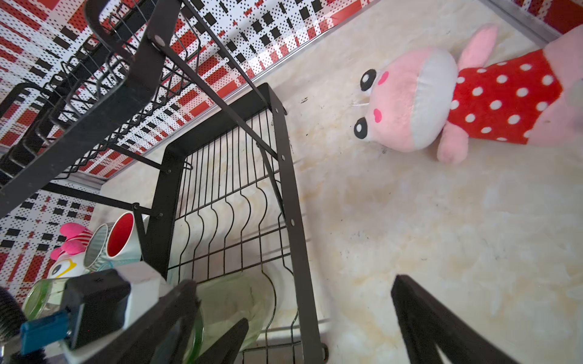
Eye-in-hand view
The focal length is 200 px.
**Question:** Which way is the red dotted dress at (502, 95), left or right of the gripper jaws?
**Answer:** From what I can see, right.

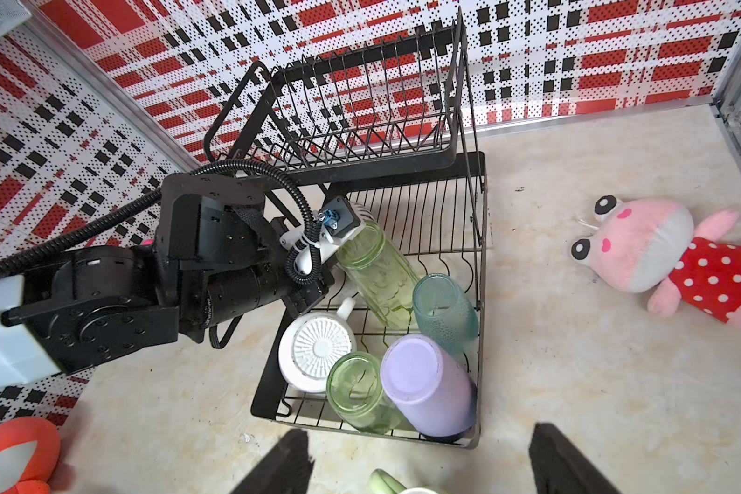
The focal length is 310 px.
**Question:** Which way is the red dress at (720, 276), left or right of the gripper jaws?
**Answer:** From what I can see, right.

